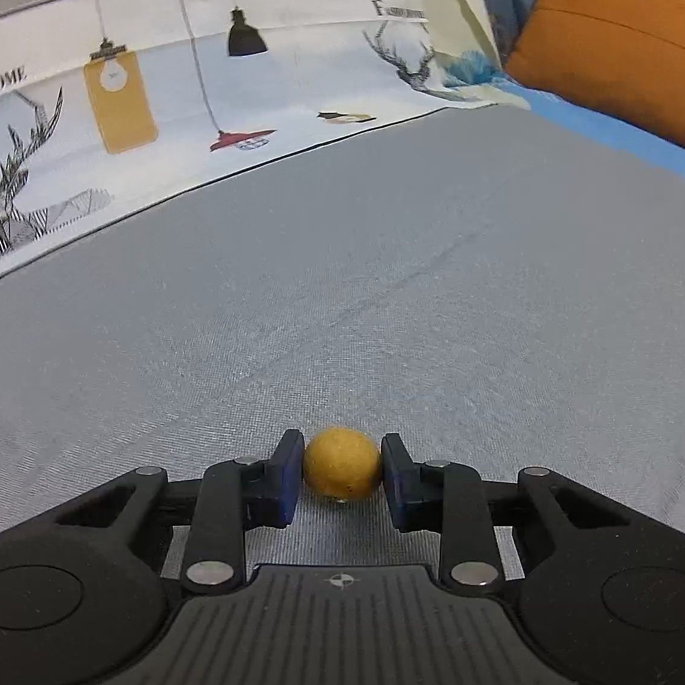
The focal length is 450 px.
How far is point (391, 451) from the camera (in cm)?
12.2
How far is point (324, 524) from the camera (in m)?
0.15
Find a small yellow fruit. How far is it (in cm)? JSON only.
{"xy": [342, 459], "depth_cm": 12.8}
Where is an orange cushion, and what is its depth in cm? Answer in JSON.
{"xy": [630, 50], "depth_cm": 62.0}
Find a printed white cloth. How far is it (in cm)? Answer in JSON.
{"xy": [48, 134], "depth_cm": 33.9}
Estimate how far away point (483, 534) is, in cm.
6.8
